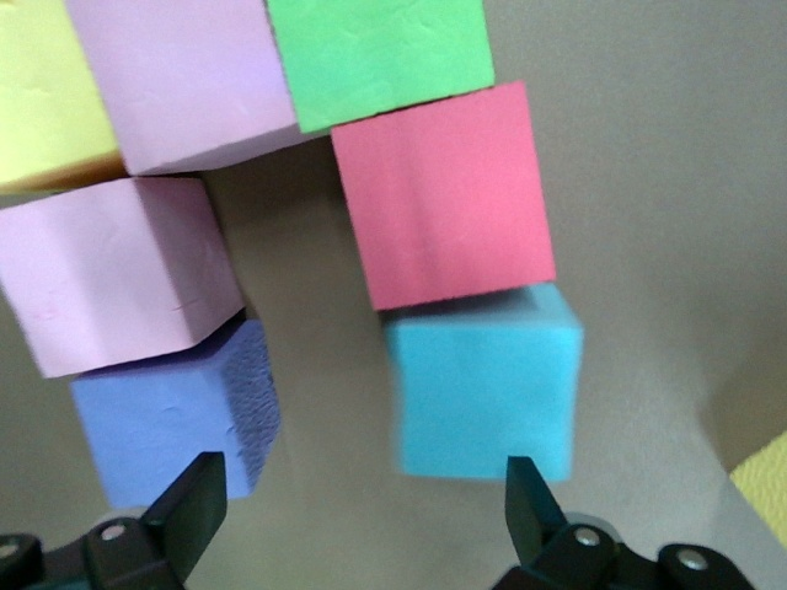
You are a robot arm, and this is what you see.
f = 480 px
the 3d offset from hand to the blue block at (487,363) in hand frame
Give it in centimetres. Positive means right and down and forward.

+4.0, -4.2, -0.5

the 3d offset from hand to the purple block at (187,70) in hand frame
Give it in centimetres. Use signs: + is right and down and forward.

-5.3, -13.3, -0.9

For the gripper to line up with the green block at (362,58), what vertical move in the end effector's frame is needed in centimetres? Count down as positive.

-13.3

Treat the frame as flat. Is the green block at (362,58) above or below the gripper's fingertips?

above

